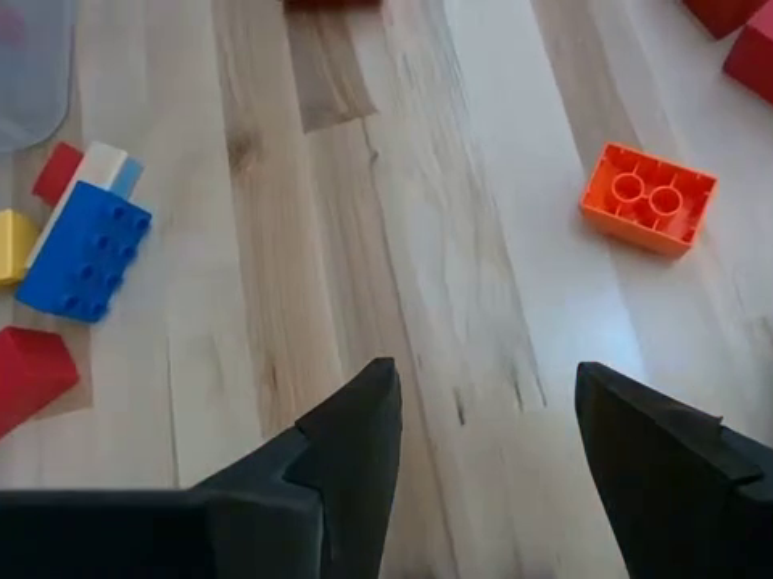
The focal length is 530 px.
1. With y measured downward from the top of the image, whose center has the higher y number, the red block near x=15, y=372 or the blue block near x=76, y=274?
The red block
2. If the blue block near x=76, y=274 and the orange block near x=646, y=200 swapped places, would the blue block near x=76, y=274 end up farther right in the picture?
Yes
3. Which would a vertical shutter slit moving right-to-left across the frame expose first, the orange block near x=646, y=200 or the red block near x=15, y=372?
The orange block
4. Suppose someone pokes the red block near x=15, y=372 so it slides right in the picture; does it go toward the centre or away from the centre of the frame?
Toward the centre
